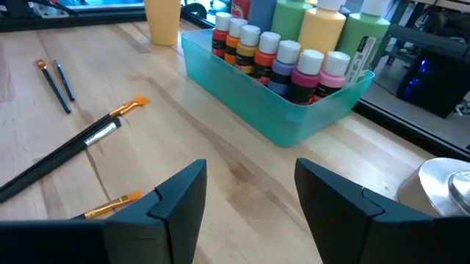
Suppose the silver ferrule gets carried past the thin paintbrush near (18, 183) to its far side. Would it go left or right across the image?
Left

If pixel size alone were used to judge real size, would that method overestimate or underestimate the dark handle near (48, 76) relative to the thin paintbrush?
Underestimate

To widen the gap between the thin paintbrush and the silver ferrule by nudging only the silver ferrule, which side of the silver ferrule do you touch, right or left, in the camera's view?
Left

Which fits the blank to make this false, closer to or farther from: 'the thin paintbrush is ___ the camera than the dark handle'?
Farther from

From the viewpoint of someone looking out from the camera, is the dark handle on their right or left?
Left

